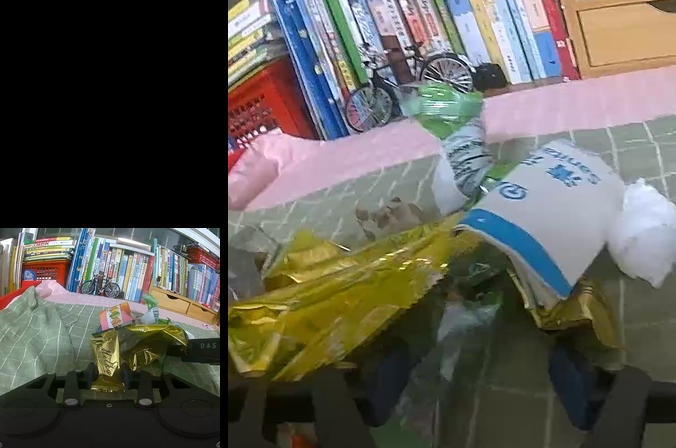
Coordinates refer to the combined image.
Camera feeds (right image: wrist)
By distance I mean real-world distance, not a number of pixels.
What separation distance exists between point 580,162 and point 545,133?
0.426 ft

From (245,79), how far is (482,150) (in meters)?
0.43

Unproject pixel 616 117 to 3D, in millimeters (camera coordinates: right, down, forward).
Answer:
(137, -91, 323)

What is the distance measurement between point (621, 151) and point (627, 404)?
0.782 ft

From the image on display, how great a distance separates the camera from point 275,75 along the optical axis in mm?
501

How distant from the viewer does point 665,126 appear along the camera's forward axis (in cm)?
28.1

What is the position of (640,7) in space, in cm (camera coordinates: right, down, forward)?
(19.9, -24.0, 37.8)

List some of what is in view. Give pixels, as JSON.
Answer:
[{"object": "clear green wrapper", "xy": [463, 336]}]

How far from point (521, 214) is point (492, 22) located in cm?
38.4

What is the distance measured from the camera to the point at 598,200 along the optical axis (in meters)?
0.19

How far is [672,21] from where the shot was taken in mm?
371

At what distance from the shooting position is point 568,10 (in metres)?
0.41

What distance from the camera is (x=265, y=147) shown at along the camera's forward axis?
0.55 meters

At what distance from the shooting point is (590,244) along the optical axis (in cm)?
17.3

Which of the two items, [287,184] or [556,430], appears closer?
[556,430]

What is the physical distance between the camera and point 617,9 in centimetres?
38.9

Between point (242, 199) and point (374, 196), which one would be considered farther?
point (242, 199)

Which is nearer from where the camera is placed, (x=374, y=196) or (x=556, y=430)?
(x=556, y=430)
